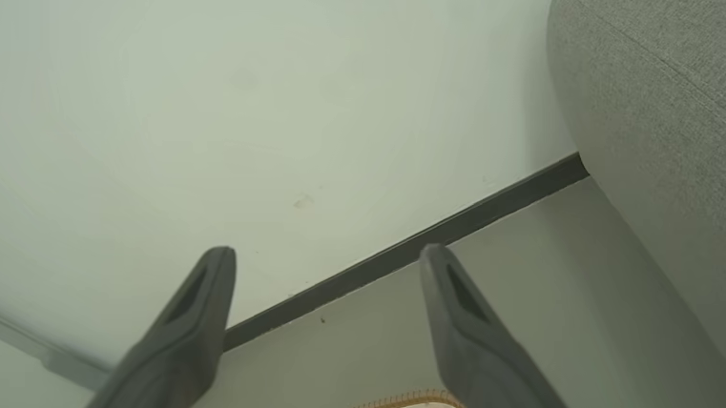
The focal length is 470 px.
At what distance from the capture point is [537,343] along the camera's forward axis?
565mm

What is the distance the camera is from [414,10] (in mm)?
536

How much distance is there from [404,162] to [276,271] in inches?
11.51

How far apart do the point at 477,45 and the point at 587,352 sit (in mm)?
372

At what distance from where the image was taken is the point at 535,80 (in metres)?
0.59

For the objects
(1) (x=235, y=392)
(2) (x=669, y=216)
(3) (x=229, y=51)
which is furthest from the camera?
(1) (x=235, y=392)

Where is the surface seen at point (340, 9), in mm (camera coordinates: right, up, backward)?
(-24, 212, -532)

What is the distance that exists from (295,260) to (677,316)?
1.722 feet

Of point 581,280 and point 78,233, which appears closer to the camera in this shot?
point 581,280

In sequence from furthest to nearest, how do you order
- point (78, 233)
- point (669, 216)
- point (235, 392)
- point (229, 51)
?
point (235, 392)
point (78, 233)
point (229, 51)
point (669, 216)

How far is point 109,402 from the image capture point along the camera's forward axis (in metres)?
0.07

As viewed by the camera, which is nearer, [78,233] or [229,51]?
[229,51]

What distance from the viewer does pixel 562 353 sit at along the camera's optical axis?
542mm

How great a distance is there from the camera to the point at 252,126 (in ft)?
2.03

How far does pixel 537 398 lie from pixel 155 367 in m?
0.06

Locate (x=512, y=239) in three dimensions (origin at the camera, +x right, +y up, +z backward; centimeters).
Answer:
(21.8, -5.2, -68.6)

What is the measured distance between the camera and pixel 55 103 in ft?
1.93

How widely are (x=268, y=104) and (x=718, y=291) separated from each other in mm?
492

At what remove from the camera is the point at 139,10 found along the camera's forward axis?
52.5 cm

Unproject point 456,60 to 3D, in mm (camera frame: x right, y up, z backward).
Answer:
(110, 168, -573)

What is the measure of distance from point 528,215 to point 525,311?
15.7 cm

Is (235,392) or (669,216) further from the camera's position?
(235,392)

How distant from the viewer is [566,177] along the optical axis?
0.68 metres
